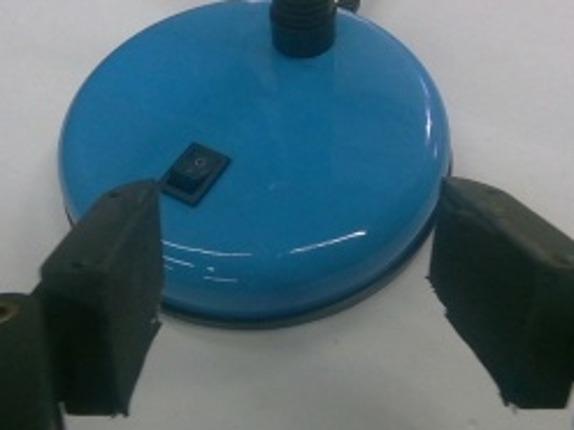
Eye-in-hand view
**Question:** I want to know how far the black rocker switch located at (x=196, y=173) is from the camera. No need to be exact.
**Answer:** 16 cm

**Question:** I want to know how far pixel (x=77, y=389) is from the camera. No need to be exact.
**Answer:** 7 cm

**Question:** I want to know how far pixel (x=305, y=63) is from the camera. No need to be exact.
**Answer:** 19 cm

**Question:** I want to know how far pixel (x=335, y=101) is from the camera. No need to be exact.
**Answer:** 18 cm

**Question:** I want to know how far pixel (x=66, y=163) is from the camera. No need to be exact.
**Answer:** 17 cm

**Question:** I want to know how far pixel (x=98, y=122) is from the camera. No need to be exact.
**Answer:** 17 cm

